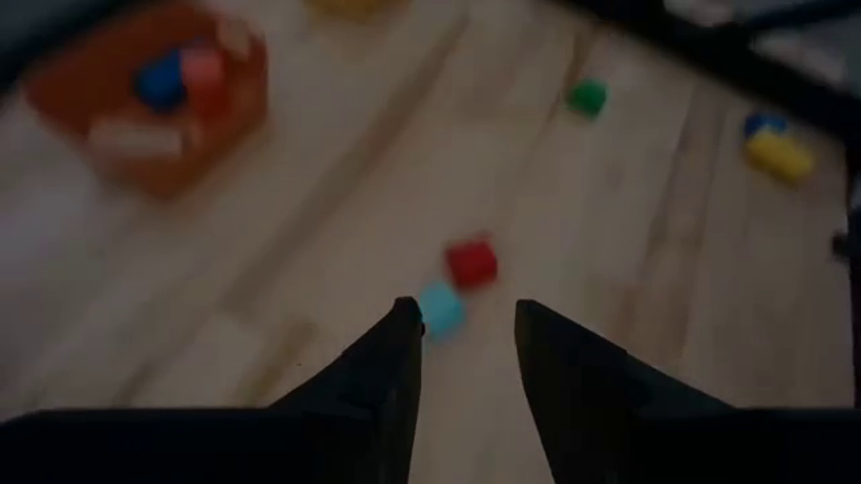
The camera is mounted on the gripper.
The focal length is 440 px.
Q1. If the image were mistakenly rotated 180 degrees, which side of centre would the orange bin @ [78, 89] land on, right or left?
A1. Right.

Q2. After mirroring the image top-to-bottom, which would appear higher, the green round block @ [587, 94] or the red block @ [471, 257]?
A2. The red block.

